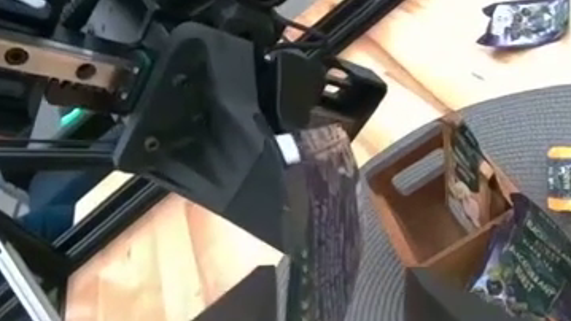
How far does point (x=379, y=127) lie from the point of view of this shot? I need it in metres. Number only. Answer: 0.495
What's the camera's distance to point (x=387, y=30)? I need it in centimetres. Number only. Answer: 60.8
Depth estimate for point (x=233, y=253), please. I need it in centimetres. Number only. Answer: 50.0
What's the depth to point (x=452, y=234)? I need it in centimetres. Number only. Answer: 34.9
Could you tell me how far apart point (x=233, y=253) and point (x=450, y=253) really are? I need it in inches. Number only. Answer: 10.2
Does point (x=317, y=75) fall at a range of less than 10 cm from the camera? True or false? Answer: false
